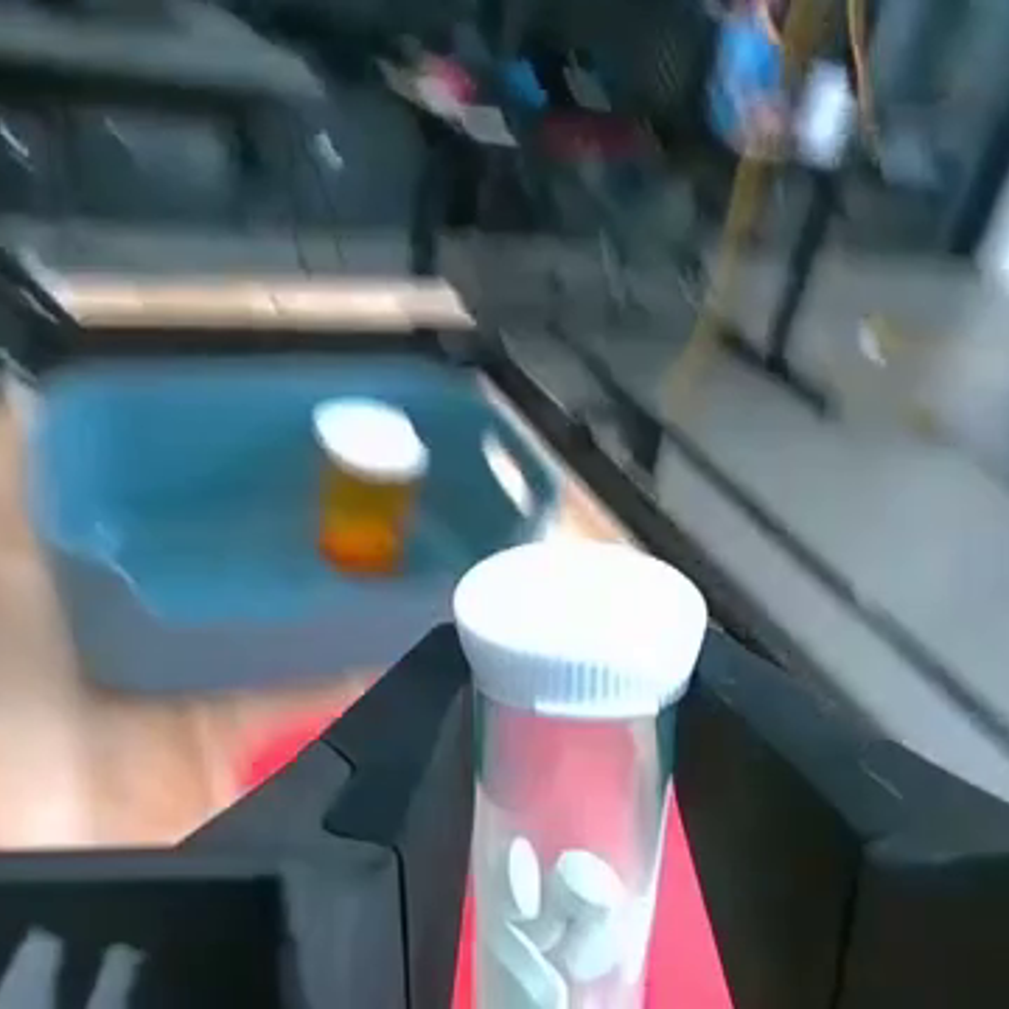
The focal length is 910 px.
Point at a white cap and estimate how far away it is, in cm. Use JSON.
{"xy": [578, 615], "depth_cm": 9.7}
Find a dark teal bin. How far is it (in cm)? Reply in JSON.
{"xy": [175, 463], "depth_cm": 43.5}
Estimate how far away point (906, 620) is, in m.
2.060
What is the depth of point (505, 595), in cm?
10.0
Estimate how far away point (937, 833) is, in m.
0.058
